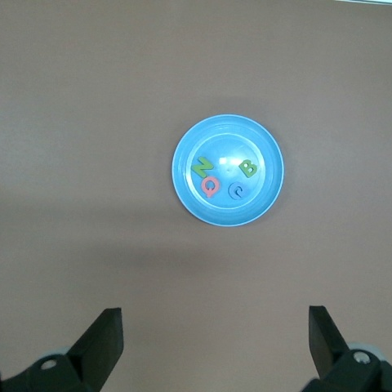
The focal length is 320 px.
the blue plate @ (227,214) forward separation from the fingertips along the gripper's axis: 16.1 inches
